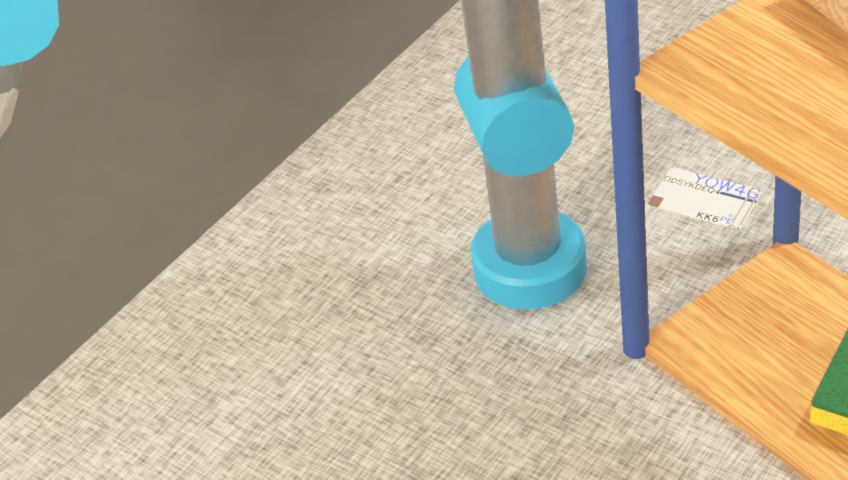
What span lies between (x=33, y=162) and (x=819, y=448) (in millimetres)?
1722

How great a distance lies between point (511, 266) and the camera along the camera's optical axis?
126.1cm

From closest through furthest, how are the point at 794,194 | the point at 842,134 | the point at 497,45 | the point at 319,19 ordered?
the point at 842,134 < the point at 497,45 < the point at 794,194 < the point at 319,19

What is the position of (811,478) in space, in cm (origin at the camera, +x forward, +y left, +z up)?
(110.6, -28.0, -17.2)

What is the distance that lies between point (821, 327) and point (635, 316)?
0.150 m

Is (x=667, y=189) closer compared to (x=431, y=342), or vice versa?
(x=431, y=342)

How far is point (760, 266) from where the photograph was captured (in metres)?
1.260

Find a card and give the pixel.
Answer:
[705,198]

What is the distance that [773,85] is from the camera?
1.005 meters

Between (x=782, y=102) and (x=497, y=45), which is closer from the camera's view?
(x=782, y=102)

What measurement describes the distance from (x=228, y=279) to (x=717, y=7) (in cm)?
57.6

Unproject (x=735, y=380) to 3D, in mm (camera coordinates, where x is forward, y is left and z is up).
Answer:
(1175, -239, -108)

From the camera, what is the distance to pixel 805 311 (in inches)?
47.95

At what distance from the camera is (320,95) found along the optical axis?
2573 millimetres

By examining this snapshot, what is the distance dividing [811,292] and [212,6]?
1.789m

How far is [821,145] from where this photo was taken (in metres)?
0.956

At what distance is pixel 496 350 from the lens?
1242 millimetres

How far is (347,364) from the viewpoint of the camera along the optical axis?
125.2cm
